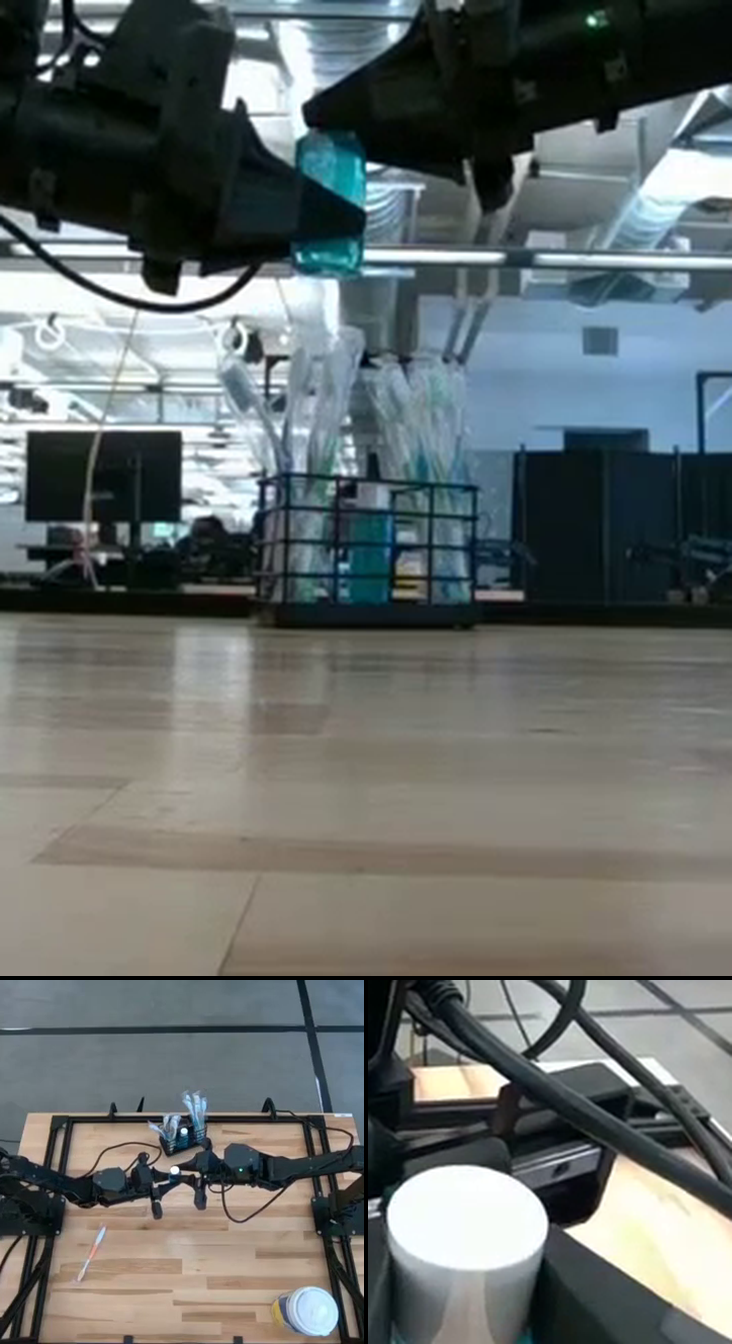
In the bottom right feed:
20 centimeters: is the white cap @ <465, 1240> farther than that from the camera? Answer yes or no.
No
Okay, the spot at pixel <441, 1153> versus the spot at pixel <479, 1226>: which one's closer to the camera?
spot at pixel <479, 1226>
Estimate the camera's range to the spot at pixel <614, 1304>. (in centimetres) Number only.
7.9
